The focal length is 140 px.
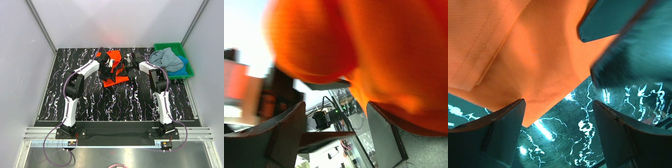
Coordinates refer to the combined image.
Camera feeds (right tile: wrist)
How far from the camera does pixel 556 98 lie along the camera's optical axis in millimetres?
166

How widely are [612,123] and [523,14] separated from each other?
0.106 m

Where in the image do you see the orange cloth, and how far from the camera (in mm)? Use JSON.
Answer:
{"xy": [528, 59], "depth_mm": 128}

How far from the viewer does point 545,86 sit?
15.0 cm

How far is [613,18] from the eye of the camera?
105 millimetres

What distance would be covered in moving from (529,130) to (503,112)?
0.349ft

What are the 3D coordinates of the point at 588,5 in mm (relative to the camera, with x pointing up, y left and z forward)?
(64, -22, 108)

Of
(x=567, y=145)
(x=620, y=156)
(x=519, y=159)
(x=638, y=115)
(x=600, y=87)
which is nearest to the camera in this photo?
(x=600, y=87)

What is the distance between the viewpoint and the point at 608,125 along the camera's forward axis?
0.105m

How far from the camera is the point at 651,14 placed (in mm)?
37

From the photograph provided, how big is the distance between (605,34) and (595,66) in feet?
0.248

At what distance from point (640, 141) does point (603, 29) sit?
85 millimetres

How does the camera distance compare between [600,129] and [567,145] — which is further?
[567,145]

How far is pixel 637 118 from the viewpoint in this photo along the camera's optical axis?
31.8 centimetres

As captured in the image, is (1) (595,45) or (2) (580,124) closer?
(1) (595,45)

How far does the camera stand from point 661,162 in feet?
0.180

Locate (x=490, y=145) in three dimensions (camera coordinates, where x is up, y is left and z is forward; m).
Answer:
(-0.034, 0.040, 0.077)

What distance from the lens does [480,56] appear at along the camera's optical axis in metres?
0.106
